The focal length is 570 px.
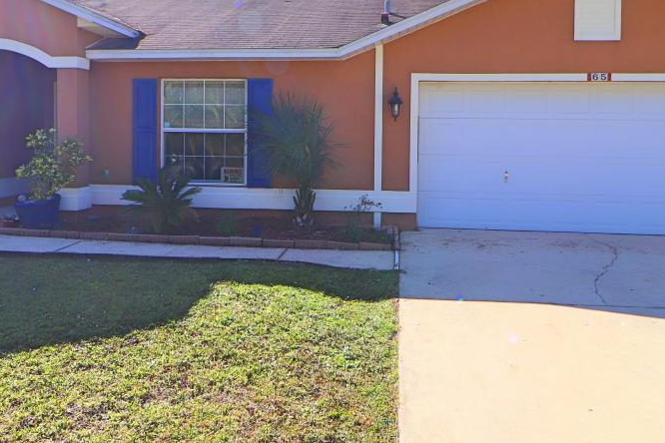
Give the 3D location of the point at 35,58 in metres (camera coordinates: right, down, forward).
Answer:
(-4.44, -2.45, 8.19)

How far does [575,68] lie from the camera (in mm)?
7857

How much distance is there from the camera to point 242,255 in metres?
6.79

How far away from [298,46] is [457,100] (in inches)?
97.1

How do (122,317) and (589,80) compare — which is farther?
(589,80)

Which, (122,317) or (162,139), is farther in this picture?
(162,139)

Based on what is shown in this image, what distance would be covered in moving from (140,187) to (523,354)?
19.7ft

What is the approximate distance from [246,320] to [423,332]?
1.39m

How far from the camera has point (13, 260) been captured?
6401 mm

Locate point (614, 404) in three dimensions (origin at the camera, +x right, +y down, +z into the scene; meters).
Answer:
(1.61, 1.03, 3.42)

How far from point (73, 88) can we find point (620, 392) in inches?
307

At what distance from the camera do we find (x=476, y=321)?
186 inches

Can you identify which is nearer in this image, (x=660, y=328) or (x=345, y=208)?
(x=660, y=328)

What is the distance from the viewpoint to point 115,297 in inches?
200

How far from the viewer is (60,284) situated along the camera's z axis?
18.0 ft

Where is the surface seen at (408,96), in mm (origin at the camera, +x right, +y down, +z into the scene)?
(1102, -1841, 8127)

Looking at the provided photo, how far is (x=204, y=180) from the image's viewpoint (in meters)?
8.67

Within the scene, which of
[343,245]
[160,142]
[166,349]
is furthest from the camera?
[160,142]

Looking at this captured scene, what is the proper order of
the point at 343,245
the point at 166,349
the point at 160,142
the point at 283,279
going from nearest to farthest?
the point at 166,349 → the point at 283,279 → the point at 343,245 → the point at 160,142

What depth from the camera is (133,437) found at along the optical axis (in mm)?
2946

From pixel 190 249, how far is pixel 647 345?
197 inches

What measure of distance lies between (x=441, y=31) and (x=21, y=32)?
622 centimetres

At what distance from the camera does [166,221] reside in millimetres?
7784
